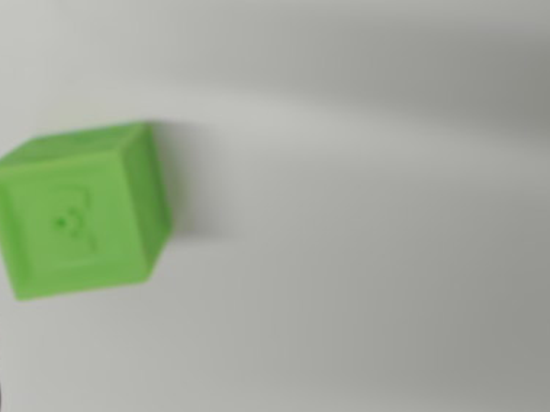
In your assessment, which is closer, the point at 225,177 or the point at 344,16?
the point at 344,16

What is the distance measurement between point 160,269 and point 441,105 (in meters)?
0.151

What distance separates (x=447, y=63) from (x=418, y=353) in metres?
0.141

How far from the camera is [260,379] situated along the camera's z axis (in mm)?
369

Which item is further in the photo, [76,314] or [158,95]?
[76,314]

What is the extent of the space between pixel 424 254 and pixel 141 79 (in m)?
0.152

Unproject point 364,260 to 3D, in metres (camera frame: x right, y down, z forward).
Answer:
(0.042, 0.025, 0.346)

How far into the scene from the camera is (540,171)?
1.073ft

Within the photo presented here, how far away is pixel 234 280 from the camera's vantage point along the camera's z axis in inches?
13.89

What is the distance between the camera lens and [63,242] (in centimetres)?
29.6

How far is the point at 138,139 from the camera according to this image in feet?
1.026

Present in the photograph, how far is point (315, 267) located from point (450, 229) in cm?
6.5

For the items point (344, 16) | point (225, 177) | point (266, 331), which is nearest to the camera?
point (344, 16)

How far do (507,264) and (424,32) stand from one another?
0.379 ft

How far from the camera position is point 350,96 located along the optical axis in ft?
1.054

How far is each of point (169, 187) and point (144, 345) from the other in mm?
82

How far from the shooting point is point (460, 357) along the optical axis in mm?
359

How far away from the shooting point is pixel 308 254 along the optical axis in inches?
13.64

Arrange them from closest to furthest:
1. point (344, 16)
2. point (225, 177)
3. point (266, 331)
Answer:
point (344, 16), point (225, 177), point (266, 331)

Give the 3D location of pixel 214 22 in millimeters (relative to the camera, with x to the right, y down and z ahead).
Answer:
(-26, -79, 314)

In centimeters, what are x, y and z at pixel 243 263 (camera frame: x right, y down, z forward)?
(-1.5, 2.7, 35.0)

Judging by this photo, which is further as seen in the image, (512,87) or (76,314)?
(76,314)

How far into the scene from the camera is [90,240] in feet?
0.968
